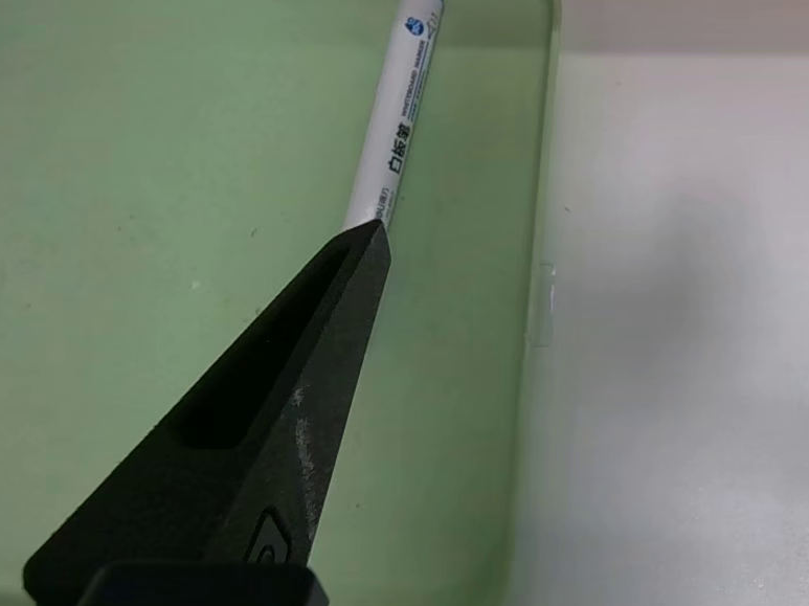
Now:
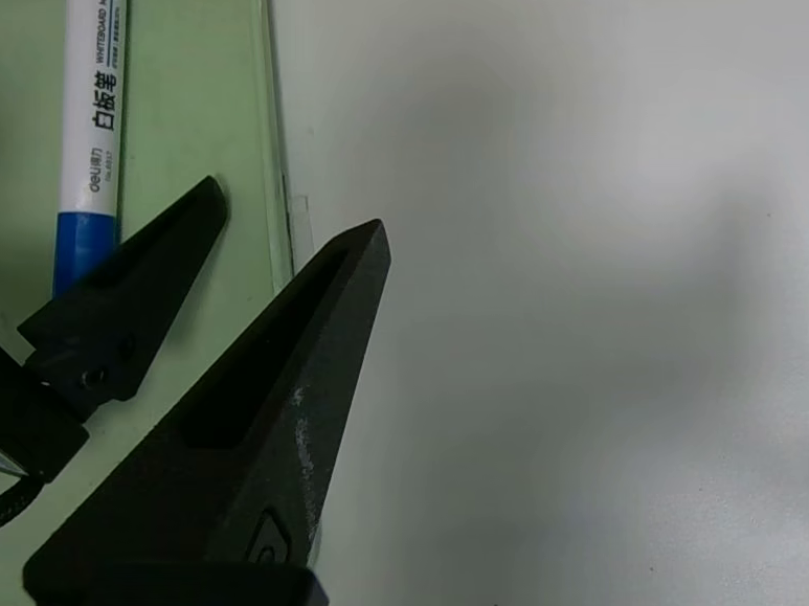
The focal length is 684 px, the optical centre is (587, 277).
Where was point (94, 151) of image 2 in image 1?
[383, 190]
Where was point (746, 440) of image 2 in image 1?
out of view
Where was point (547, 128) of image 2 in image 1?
[780, 253]
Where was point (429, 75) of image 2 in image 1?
[680, 184]
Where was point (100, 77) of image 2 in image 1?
[401, 128]
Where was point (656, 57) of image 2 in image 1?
out of view
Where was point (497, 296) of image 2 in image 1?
[713, 393]
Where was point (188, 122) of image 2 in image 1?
[457, 179]
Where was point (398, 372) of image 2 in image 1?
[611, 442]
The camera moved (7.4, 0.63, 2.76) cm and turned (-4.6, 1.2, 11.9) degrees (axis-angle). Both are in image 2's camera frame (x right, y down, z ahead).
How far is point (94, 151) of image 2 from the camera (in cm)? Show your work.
Match in image 1: (383, 190)
Lens distortion: small
Without the rotation = (383, 190) rotated by (4.6, -1.2, -11.9) degrees = (345, 180)
Parallax in x = 345 - 94 = 251 px
Pixels from centre = 345 - 587 = -242 px
Depth = (focal length * move right - pixels from centre * move ahead) / parallax = (684 * 7.4 - (-242) * 2.76) / 251 = (5061.6 - (-667.92)) / 251 = 5729.52 / 251 = 22.8 cm
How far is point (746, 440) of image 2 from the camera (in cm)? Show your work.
Match in image 1: out of view, so can't triangulate
Depth by eye ≈ 20.4 cm
